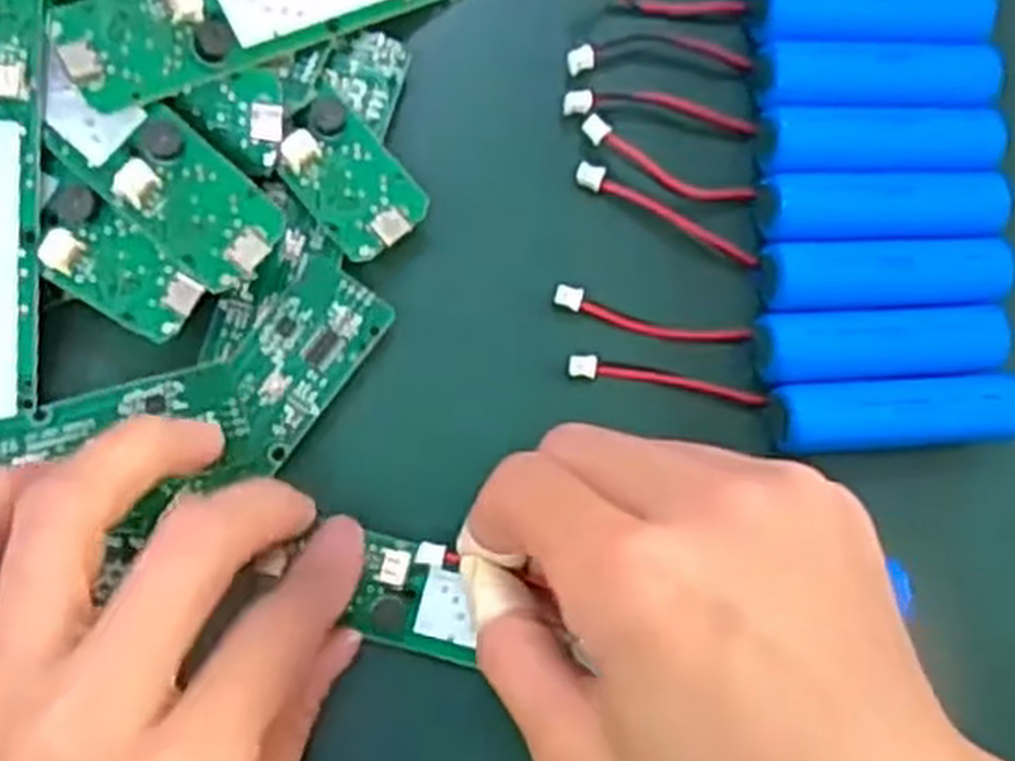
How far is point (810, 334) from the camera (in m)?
0.288
